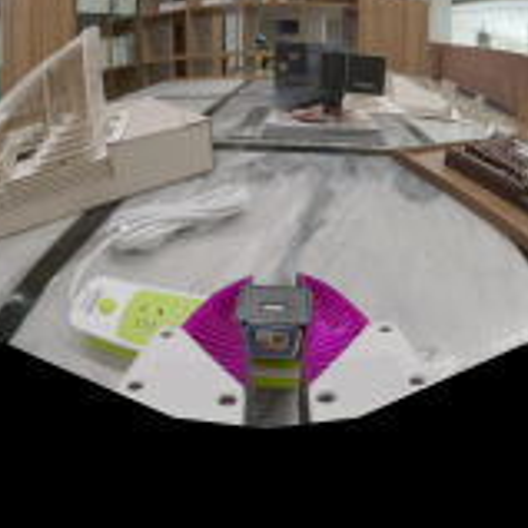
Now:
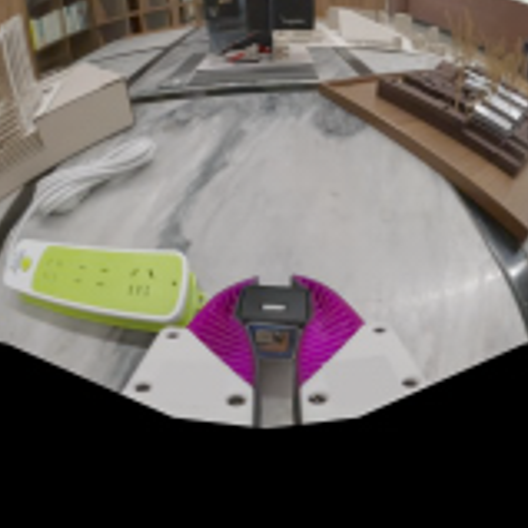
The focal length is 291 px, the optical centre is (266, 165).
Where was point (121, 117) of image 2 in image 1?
[201, 161]
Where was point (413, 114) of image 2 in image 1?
[478, 182]
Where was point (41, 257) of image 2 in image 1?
[130, 301]
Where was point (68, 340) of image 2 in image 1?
hidden
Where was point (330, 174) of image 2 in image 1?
[422, 236]
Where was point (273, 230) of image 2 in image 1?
[385, 287]
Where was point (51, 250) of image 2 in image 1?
[143, 295]
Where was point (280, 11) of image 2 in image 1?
[353, 74]
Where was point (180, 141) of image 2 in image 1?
[269, 193]
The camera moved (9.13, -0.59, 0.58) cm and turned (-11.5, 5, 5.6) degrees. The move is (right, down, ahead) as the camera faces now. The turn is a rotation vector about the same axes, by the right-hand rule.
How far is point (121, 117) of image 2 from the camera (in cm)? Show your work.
Same point in image 1: (201, 161)
Lens distortion: too large to triangulate
Estimated depth ≈ 43.3 cm
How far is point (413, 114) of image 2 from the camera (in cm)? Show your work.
Same point in image 1: (478, 182)
Lens distortion: too large to triangulate
Estimated depth ≈ 42.6 cm
